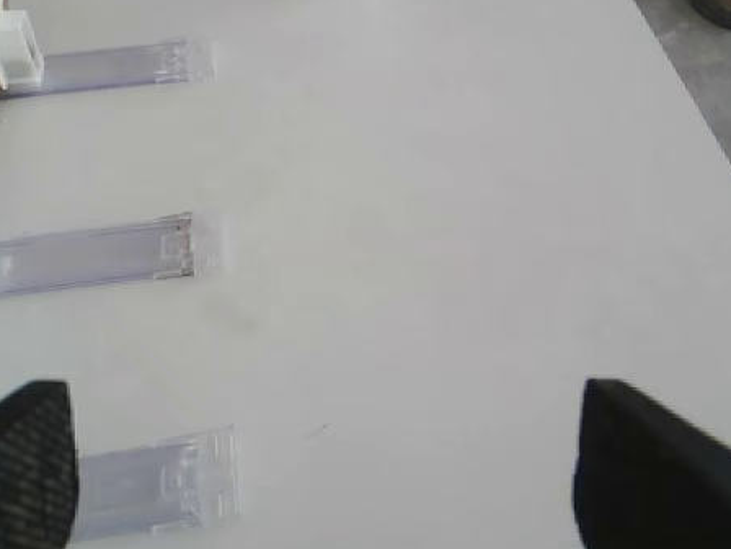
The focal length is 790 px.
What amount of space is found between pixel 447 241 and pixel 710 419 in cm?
14.3

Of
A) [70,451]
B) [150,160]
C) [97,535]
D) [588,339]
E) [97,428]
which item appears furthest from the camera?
[150,160]

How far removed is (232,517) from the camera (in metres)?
0.321

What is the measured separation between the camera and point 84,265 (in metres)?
0.396

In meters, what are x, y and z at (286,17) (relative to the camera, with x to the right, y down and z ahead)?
(-0.052, -0.168, 0.520)

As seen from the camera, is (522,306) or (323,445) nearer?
(323,445)

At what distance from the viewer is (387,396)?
35.4 centimetres

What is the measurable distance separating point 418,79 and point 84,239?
0.714 feet

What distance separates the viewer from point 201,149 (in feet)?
1.465

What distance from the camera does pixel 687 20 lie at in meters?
1.830

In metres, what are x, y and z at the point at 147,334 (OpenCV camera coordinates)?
(-0.103, 0.028, 0.373)

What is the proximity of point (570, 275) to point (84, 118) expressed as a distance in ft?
0.945

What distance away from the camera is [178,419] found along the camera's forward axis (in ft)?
1.136

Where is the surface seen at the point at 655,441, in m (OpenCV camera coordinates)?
(0.035, 0.020, 0.099)

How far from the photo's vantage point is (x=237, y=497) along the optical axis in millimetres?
325

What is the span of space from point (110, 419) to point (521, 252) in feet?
0.695

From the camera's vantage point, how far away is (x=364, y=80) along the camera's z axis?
48.2cm

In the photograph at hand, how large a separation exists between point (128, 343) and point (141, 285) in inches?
1.35

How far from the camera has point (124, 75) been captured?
1.586 ft

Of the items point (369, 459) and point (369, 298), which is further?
point (369, 298)

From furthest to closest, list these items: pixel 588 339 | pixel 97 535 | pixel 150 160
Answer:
pixel 150 160
pixel 588 339
pixel 97 535

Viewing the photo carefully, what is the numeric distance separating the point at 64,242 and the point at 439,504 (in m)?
0.229

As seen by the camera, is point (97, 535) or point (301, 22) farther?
point (301, 22)
